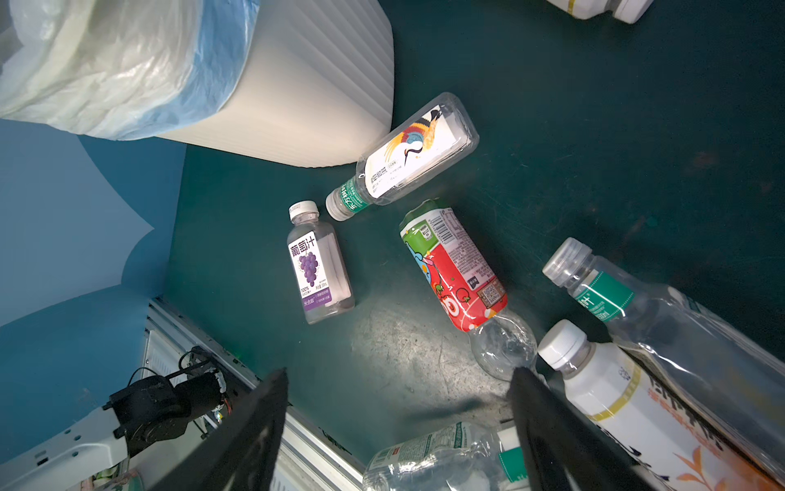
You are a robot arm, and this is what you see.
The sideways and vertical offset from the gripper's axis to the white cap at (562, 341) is 14.6 centimetres right and 9.4 centimetres down.
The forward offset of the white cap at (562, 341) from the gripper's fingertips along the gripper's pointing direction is 11.2 centimetres.
